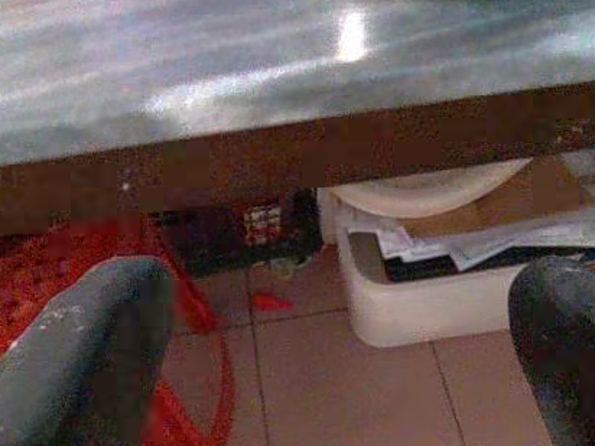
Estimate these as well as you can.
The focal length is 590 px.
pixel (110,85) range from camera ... 20.9 cm
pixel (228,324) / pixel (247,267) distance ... 10.8 cm
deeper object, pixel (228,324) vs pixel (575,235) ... Pixel (228,324)
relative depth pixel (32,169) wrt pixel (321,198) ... -70.7 cm
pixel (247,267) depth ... 100.9 cm
